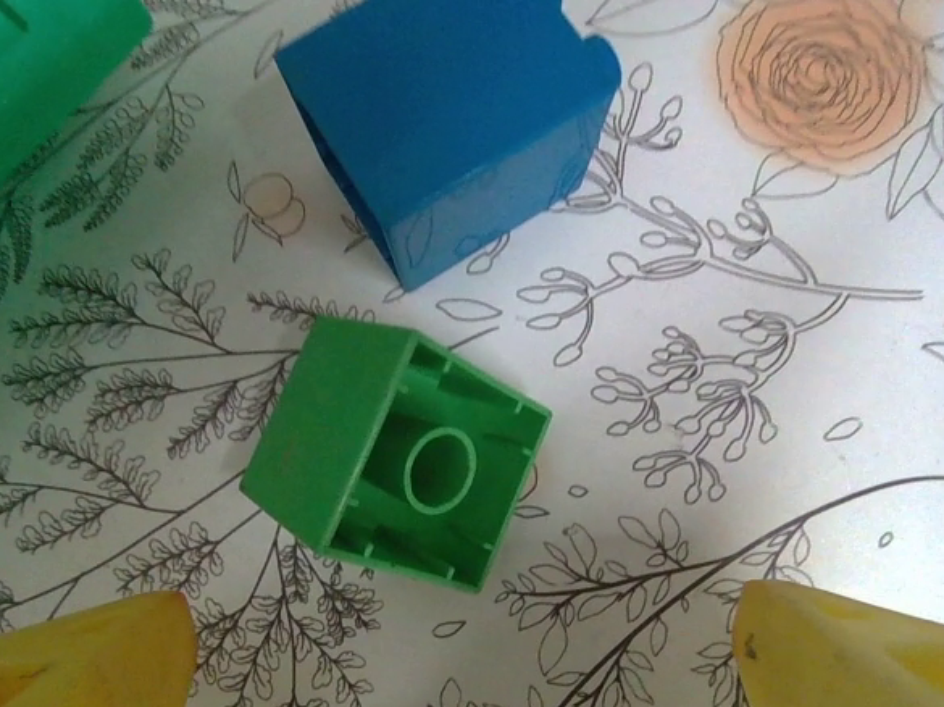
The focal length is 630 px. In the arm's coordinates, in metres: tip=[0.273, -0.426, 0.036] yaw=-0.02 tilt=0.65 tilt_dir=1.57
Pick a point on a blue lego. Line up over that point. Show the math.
Blue lego: pixel (446, 121)
Where the gripper would land: (463, 604)
Offset right in the picture ~ 0.000 m
Offset up in the picture ~ 0.069 m
Picture right, in the arm's axes = (cos(yaw), sin(yaw)) = (cos(-0.02), sin(-0.02)) = (1.000, -0.020)
Picture up, in the arm's axes = (-sin(yaw), cos(yaw)) = (0.020, 1.000)
Move = offset right * picture right + offset up * picture up = 0.000 * (1.000, -0.020) + 0.069 * (0.020, 1.000) = (0.001, 0.069) m
New position = tip + move = (0.273, -0.426) + (0.001, 0.069) = (0.274, -0.357) m
Distance to move = sqrt(0.001**2 + 0.069**2) = 0.069 m
Lined up before the move (within 0.02 m)? 0.069 >= 0.02, so no
